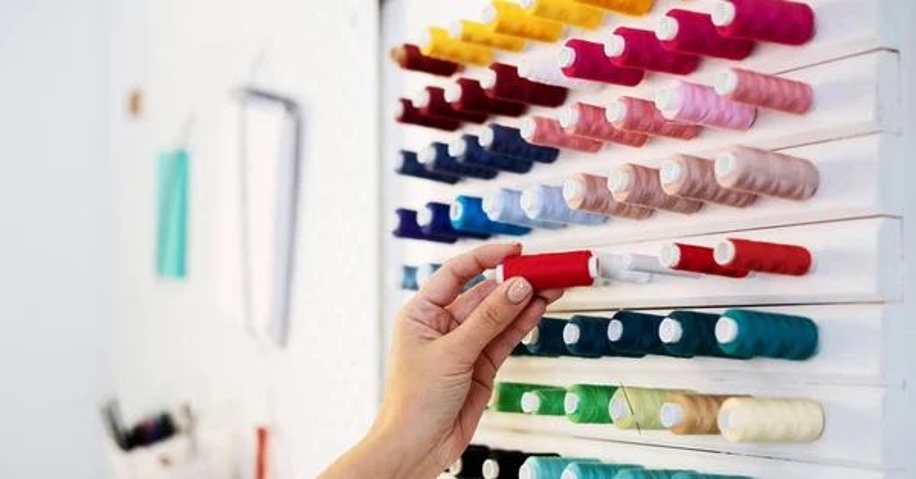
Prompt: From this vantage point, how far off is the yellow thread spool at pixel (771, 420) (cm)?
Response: 89.5 cm

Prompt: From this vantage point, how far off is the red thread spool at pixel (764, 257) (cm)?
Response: 89.8 cm

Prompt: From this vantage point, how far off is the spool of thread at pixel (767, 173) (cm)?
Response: 89.3 cm

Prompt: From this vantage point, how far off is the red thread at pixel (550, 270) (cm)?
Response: 96.8 cm

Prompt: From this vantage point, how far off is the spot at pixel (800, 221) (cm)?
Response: 92.5 cm

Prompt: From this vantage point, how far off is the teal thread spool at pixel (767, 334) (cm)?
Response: 89.7 cm

